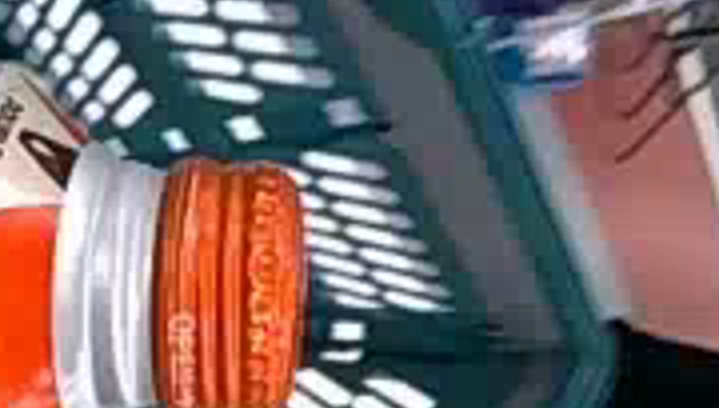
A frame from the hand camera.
how far is the point at (501, 146) from the point at (637, 214) in real life
A rough figure will do.
Measured point to point, the point at (637, 214) and the point at (501, 146) are 305cm apart.
Quick check: how far is the point at (369, 166) from the point at (465, 306)? A rough figure will do.
A straight line from the point at (369, 166) to the point at (465, 306) would be 7cm long.
Compare the depth of the point at (369, 166) and the point at (637, 214). Which is farther?
Between the point at (369, 166) and the point at (637, 214), the greater distance from the camera belongs to the point at (637, 214).
Work out how much farther the point at (465, 306) lies from the camera than the point at (517, 126) does. A rough figure will do.
Subtracting the depth of the point at (517, 126) from that of the point at (465, 306) gives 6cm.
How much is the distance from the point at (613, 102) to the point at (517, 126)? A rough figure will do.
Taking depth into account, the point at (613, 102) and the point at (517, 126) are 274cm apart.
For this image, determine the depth of the point at (493, 18). A rough figure will do.
The distance from the camera to the point at (493, 18) is 174cm.
